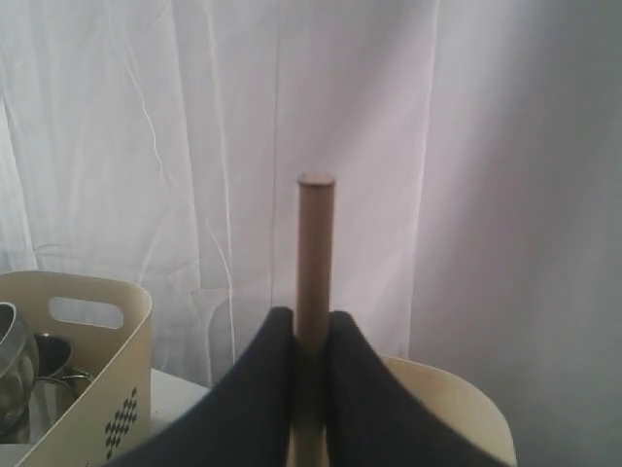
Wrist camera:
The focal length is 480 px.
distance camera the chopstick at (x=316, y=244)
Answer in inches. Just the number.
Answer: 3.7
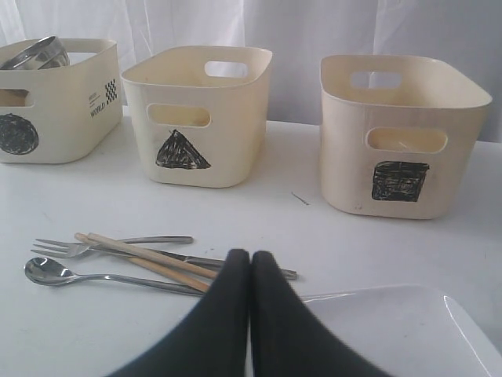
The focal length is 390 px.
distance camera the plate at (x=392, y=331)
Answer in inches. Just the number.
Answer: 12.7
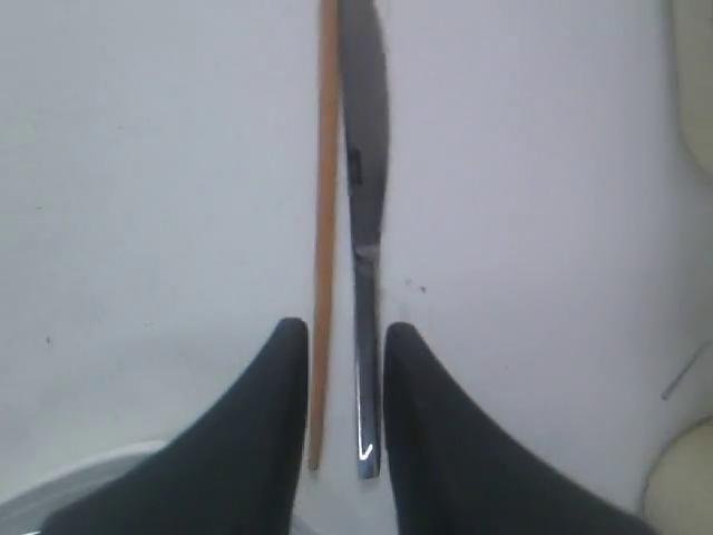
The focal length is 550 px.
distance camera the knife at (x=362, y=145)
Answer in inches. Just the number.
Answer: 8.2
